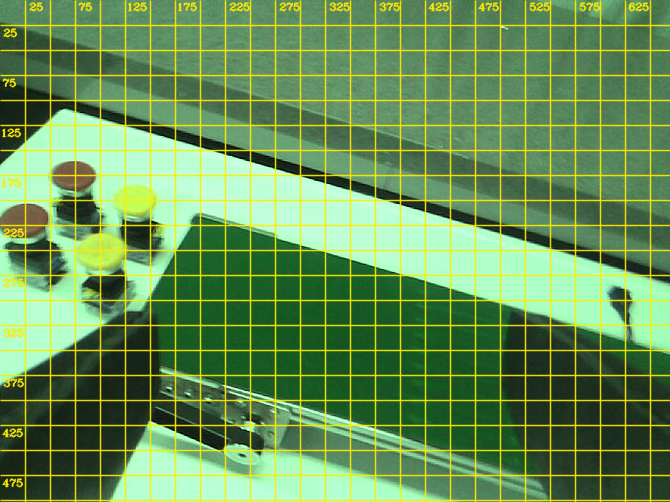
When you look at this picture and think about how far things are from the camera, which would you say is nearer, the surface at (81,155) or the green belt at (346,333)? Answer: the green belt at (346,333)
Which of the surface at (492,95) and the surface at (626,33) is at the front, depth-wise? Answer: the surface at (492,95)
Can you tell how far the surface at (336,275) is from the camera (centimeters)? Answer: about 45.3cm
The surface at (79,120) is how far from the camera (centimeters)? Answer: about 63.4cm
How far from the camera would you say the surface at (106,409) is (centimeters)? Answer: about 8.0cm
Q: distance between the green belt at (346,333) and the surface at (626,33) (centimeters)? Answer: about 91.4cm
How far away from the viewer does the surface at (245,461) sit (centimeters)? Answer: about 37.1cm
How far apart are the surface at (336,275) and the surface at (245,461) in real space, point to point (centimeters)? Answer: about 16.4cm
